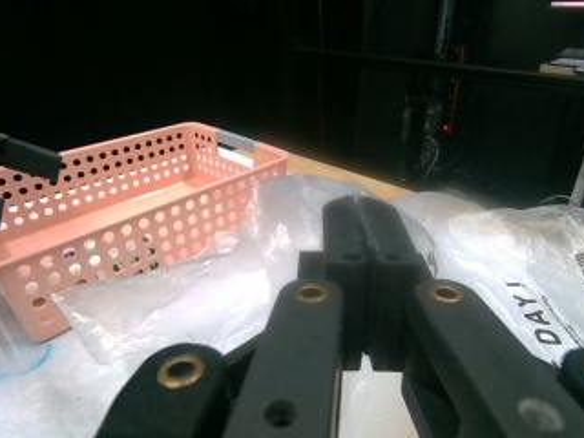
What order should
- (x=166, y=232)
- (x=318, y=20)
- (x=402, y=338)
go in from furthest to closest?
1. (x=318, y=20)
2. (x=166, y=232)
3. (x=402, y=338)

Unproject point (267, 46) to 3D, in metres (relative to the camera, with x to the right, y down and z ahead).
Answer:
(-0.089, -0.644, 1.489)

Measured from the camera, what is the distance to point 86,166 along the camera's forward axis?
1.654ft

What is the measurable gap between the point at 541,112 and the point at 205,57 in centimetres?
142.9

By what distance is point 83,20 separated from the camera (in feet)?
3.432

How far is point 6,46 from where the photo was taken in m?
0.949

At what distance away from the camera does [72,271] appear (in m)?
0.326

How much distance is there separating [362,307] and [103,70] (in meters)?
1.229

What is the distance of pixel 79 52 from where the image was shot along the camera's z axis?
41.69 inches

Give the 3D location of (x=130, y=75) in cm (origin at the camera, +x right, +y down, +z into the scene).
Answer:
(-45.9, -41.0, 117.1)

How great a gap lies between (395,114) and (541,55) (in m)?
0.755

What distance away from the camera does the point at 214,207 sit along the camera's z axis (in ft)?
1.324

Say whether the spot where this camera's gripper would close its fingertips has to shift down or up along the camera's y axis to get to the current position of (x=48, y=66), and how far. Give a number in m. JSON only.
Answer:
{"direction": "up", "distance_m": 0.380}

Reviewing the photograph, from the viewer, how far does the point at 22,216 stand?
1.551ft

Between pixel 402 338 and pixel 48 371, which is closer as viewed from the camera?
pixel 402 338

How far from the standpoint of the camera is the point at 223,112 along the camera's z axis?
4.750 ft

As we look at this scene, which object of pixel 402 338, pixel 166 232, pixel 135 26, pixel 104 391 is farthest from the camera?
pixel 135 26

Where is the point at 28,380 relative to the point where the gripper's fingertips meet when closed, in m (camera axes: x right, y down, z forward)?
(-0.206, 0.109, 0.188)

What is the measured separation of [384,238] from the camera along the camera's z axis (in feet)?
0.296

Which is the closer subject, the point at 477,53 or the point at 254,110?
the point at 254,110

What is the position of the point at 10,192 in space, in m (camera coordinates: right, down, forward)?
(-0.308, -0.029, 0.460)

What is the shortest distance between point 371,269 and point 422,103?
2.053m

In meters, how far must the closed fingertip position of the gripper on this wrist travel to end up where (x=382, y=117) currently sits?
1.653

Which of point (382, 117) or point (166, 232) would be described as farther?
point (382, 117)

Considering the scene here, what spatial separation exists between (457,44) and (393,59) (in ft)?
3.327

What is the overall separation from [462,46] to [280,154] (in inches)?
75.35

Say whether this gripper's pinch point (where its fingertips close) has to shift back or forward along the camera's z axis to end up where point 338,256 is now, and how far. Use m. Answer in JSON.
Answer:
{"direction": "back", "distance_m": 0.027}
